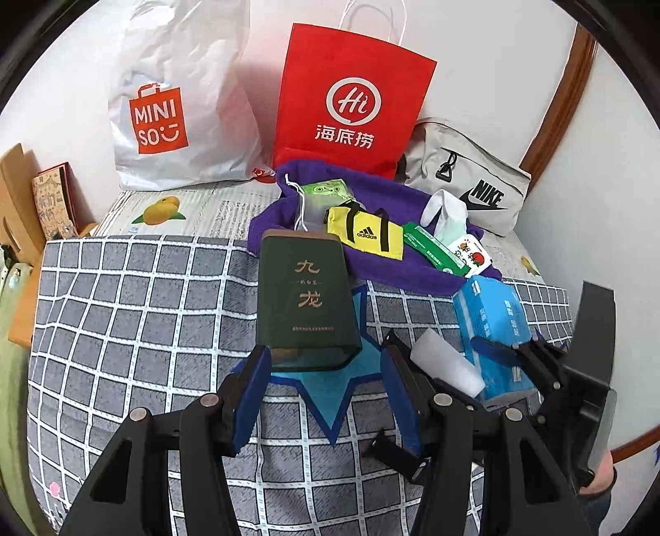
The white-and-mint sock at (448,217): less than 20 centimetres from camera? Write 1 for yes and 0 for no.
0

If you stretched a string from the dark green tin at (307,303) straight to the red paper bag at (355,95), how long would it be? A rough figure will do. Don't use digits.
thirty-three centimetres

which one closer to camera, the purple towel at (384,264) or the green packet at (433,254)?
the purple towel

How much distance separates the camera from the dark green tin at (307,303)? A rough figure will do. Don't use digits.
twenty centimetres

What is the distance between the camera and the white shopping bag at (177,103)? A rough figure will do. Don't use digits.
twenty-one centimetres

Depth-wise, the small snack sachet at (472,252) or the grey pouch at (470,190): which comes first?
the small snack sachet

